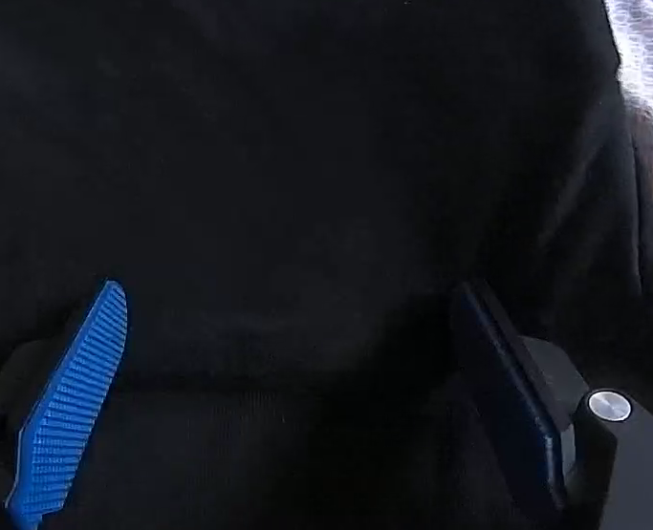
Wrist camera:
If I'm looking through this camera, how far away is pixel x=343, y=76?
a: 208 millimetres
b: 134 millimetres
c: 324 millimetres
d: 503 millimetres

b

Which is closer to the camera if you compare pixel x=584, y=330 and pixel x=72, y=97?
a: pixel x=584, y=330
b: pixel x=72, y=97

a

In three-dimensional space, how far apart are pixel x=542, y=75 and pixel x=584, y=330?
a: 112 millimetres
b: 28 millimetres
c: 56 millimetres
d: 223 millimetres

c

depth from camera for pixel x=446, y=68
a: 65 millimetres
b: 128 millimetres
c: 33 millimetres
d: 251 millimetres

b

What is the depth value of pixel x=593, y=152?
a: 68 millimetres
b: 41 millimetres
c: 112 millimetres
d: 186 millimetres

c

